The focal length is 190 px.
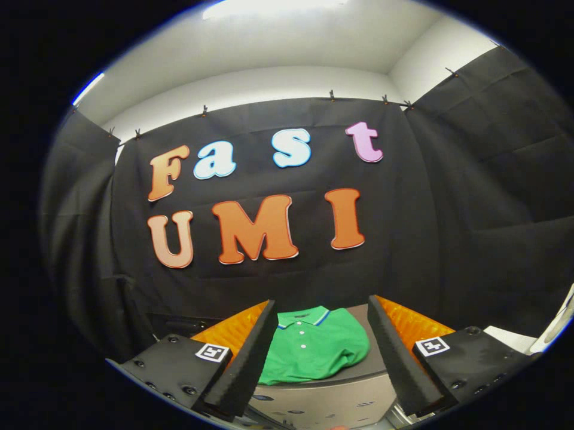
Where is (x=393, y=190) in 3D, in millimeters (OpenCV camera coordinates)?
(566, -154, 913)

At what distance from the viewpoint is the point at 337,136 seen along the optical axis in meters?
0.96

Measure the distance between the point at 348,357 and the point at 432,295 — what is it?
0.95 metres

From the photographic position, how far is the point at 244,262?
879mm

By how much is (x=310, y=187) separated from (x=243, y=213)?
355 millimetres

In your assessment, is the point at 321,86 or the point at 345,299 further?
the point at 321,86

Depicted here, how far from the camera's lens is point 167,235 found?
3.003 feet

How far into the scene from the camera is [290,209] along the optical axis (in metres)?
0.91

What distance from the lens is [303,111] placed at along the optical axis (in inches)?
39.79

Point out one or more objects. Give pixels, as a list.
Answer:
- small square black-and-white marker (213,352)
- green polo shirt (312,352)
- grey box-like machine (321,402)
- dark cloth wall (488,208)

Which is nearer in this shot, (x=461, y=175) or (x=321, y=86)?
(x=461, y=175)

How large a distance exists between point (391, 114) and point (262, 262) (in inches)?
52.06

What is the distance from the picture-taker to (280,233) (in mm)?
892

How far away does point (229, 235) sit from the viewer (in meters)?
0.90

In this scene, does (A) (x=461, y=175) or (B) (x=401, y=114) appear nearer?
(A) (x=461, y=175)

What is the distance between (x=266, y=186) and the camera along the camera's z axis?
93.0cm

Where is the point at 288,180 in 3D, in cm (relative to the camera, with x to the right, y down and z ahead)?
(0.4, -19.6, 93.1)

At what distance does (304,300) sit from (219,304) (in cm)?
43.9
